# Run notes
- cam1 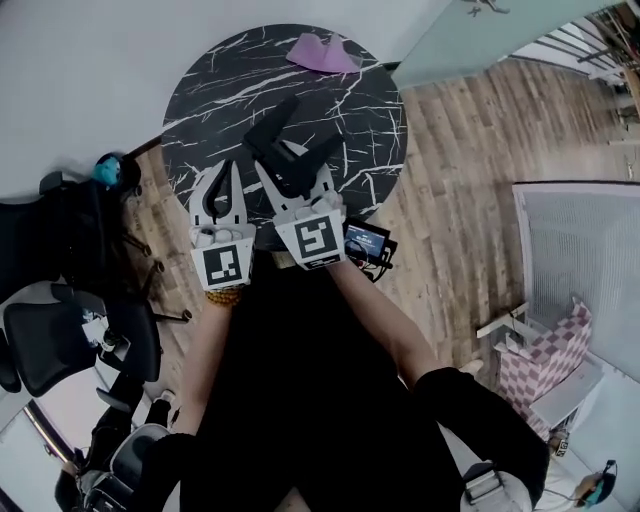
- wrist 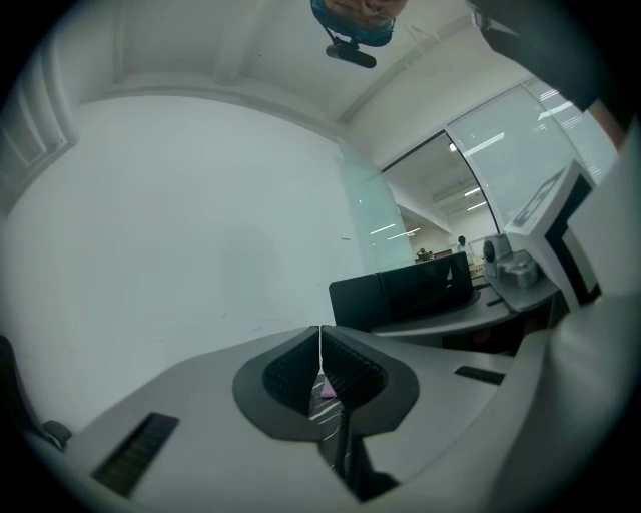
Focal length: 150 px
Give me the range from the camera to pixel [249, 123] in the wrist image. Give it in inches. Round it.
31 in.

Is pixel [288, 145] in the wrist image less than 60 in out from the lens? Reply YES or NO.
YES.

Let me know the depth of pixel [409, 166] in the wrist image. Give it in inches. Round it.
85 in.

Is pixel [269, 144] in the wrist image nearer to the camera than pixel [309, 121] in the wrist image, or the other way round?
Pixel [269, 144] in the wrist image.

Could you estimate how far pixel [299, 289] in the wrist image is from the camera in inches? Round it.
29 in.

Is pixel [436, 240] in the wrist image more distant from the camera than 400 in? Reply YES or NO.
NO.

